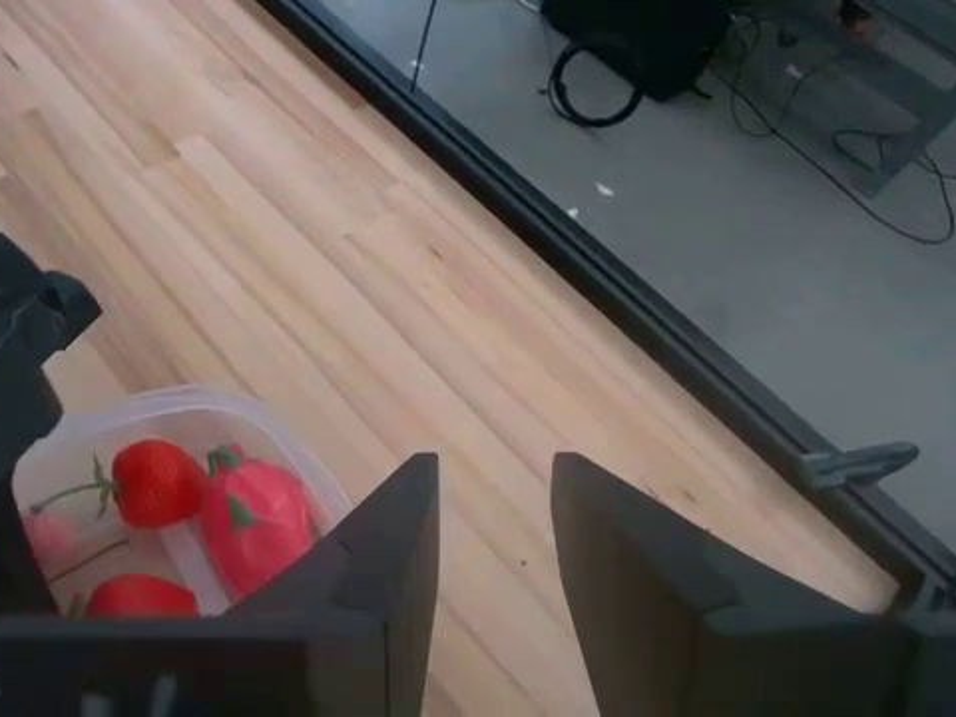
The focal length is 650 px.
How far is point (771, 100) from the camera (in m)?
2.54
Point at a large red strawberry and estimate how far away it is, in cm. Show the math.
Location: (255, 508)
Opposite edges: (202, 537), (304, 486)
Size in the image = √((304 − 202)² + (537 − 486)²) = 114 px
Real size ≈ 4.6 cm
Depth = focal length × real size ÷ size in the image = 650 × 4.6 ÷ 114 = 26.2 cm
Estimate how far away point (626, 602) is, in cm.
7.4
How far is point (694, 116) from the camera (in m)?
2.32
